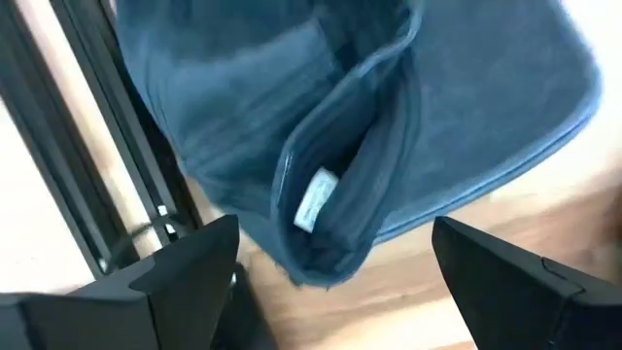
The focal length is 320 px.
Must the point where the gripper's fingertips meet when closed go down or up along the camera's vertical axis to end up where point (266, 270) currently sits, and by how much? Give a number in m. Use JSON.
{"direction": "down", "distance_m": 0.042}

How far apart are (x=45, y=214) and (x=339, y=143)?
0.188 meters

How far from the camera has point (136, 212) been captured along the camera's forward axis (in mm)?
191

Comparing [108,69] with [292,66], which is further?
[108,69]

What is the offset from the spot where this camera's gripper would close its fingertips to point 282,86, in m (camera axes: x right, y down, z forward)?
(-0.025, -0.062, 0.036)

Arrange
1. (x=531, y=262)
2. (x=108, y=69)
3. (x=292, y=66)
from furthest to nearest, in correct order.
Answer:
(x=108, y=69)
(x=292, y=66)
(x=531, y=262)

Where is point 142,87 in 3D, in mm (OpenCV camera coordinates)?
(-88, -46, 160)

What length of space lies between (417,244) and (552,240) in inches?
3.14

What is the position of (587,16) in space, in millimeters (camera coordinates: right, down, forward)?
(137, -81, 156)

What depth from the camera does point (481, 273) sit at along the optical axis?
0.082 meters

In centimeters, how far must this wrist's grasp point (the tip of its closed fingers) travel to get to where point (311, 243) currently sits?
4.3

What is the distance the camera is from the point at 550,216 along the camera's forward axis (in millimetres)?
183

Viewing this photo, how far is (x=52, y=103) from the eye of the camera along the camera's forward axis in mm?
176

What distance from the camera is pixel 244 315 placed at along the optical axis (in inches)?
7.83

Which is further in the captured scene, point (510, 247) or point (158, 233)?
point (158, 233)

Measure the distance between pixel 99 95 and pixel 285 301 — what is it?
0.168 m

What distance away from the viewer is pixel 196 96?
152 mm

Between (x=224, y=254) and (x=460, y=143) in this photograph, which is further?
(x=460, y=143)

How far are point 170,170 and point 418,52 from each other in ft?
0.497

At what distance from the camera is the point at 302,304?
0.693ft

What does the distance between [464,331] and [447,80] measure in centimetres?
16.2

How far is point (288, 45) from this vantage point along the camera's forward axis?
0.142 m

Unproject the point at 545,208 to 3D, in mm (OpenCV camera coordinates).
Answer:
(136, 18, 183)

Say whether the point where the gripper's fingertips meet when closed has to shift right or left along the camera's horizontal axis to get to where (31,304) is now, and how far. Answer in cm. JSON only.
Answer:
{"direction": "left", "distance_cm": 4.1}

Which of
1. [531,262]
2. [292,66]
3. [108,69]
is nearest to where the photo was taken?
[531,262]

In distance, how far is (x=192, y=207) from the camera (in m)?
0.194

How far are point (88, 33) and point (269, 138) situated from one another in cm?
11.8
